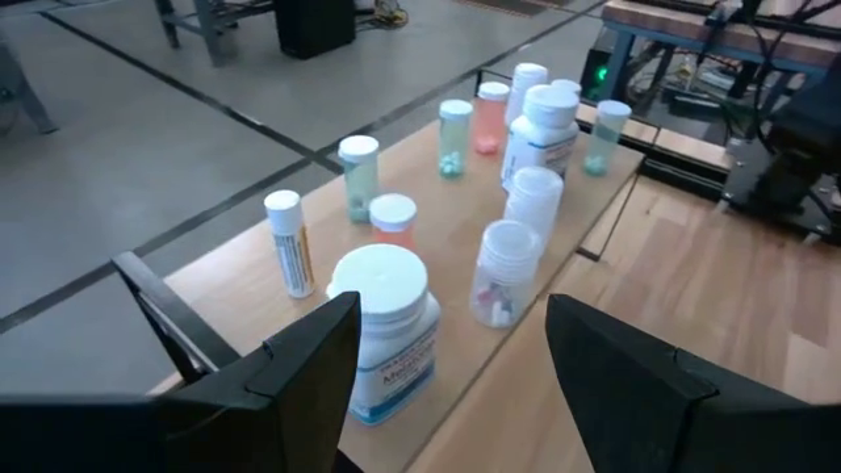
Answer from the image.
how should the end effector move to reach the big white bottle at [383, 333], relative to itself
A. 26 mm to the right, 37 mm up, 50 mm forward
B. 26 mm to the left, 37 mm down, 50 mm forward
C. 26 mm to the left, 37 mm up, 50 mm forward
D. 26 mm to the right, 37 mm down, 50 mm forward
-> B. 26 mm to the left, 37 mm down, 50 mm forward
